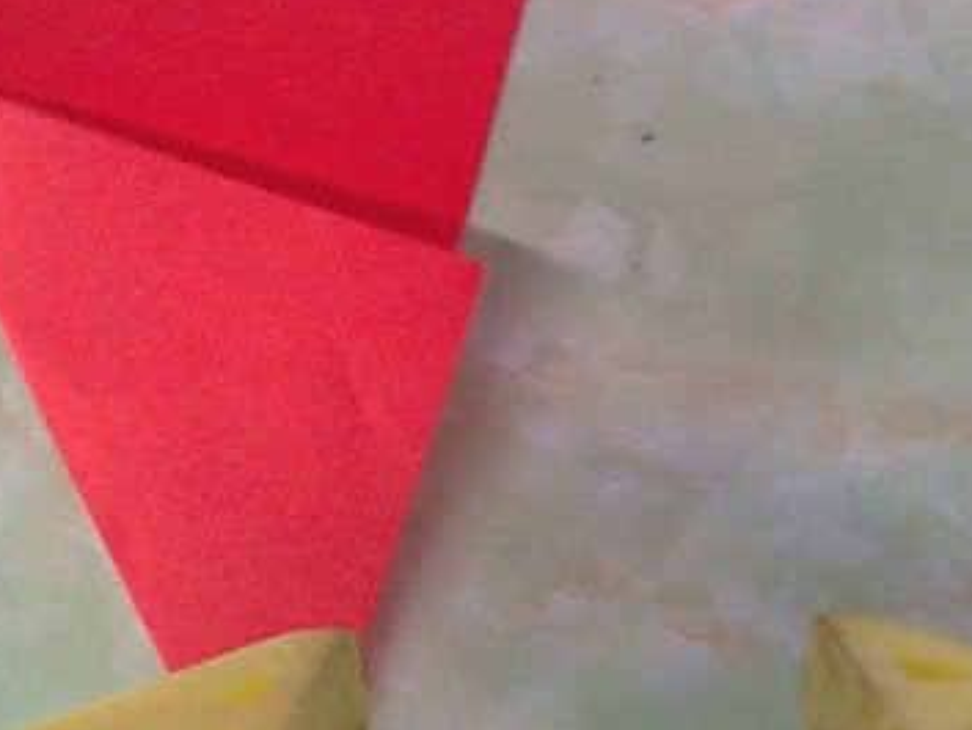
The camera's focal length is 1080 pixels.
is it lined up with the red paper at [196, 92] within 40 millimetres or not no
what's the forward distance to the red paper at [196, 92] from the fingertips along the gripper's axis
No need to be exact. Something like 4 inches.
